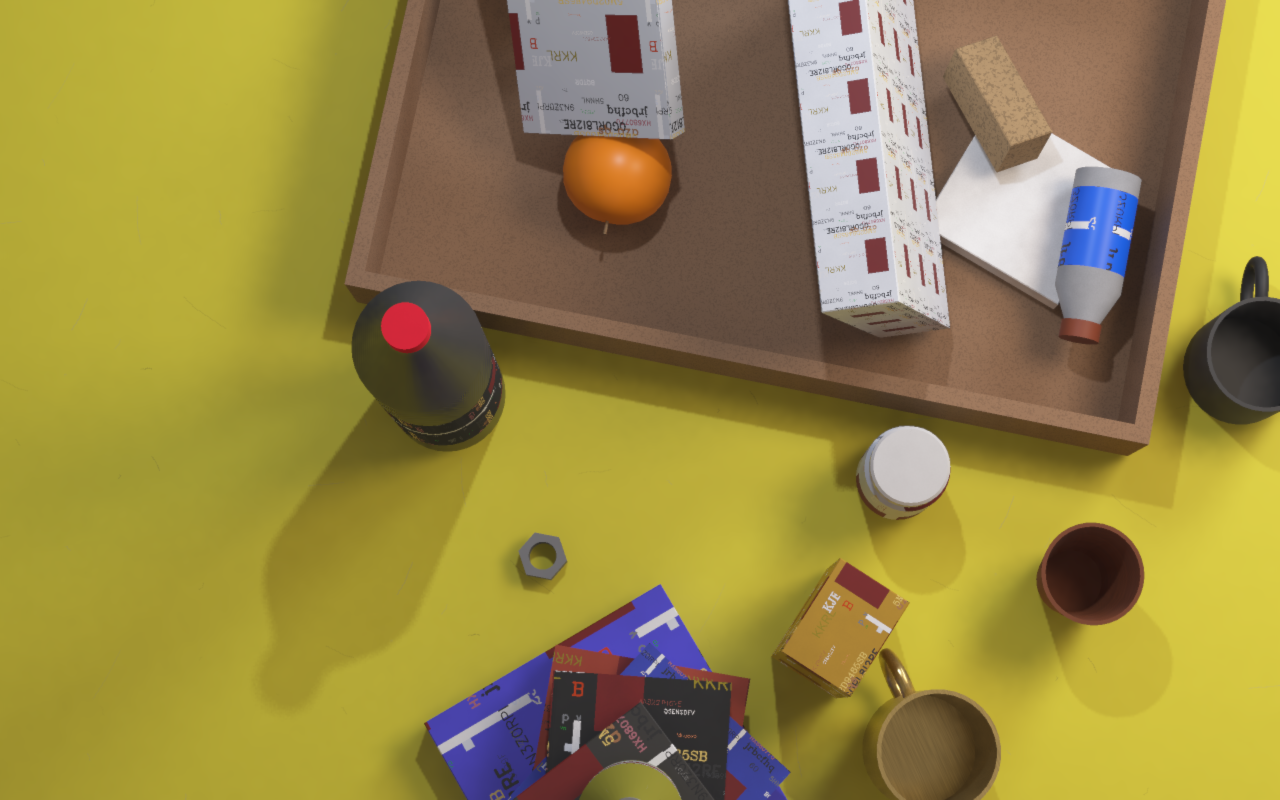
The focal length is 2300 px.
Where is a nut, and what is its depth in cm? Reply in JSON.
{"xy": [535, 542], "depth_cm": 172.3}
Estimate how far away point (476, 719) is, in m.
1.69
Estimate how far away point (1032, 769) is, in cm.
171.5
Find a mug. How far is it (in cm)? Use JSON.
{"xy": [929, 742], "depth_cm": 171.4}
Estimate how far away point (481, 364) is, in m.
1.53
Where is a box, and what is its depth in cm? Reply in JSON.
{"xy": [840, 629], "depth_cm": 160.1}
